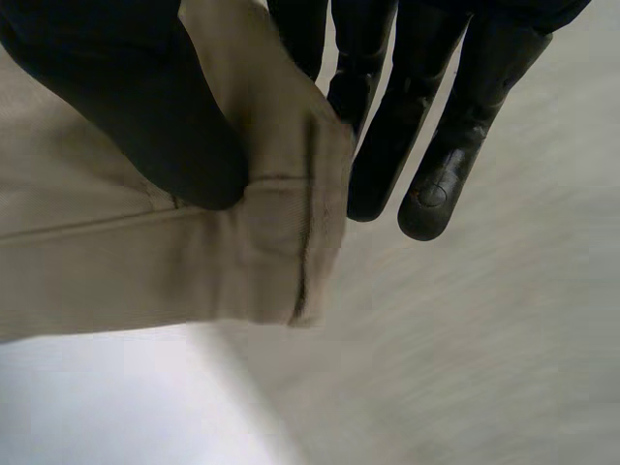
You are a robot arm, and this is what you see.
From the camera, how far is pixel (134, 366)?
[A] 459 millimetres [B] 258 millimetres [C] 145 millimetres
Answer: [A]
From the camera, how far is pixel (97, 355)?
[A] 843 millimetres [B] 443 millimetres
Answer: [B]
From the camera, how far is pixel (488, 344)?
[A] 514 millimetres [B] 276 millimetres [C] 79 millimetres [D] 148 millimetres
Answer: [A]
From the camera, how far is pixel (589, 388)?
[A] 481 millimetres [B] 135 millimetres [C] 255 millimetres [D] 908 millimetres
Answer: [A]
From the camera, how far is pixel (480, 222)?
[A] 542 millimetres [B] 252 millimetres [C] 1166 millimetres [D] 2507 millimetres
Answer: [A]
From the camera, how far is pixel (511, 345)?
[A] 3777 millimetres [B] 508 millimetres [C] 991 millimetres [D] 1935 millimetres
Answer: [B]
